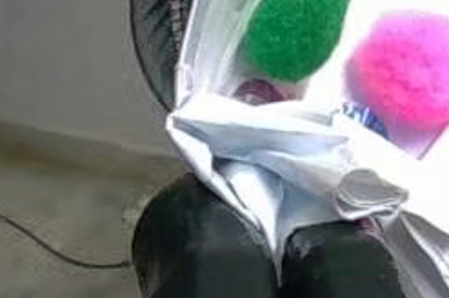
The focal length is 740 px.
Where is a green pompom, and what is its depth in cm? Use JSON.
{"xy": [295, 24], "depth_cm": 11.0}
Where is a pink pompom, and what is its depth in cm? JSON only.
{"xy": [417, 66], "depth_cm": 11.3}
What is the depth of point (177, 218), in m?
0.082
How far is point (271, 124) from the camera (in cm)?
9.2
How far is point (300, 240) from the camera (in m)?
0.086
